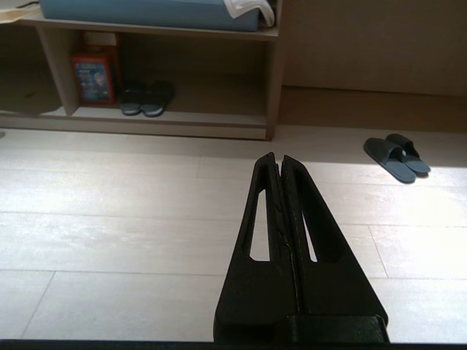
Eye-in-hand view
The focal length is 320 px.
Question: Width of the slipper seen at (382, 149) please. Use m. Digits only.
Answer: 0.109

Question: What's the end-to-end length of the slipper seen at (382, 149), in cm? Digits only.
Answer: 25.2

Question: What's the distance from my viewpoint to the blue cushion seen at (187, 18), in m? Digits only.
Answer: 1.043

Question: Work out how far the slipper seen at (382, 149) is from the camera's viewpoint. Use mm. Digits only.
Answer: 1282

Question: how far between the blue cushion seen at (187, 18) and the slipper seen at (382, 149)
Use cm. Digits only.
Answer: 88.7

